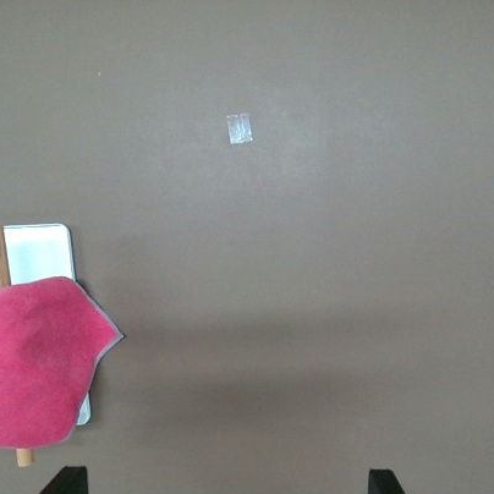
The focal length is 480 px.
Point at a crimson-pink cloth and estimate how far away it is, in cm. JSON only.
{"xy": [16, 351], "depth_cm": 44.9}
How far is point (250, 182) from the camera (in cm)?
52.6
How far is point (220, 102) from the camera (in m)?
0.513
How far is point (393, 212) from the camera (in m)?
0.531
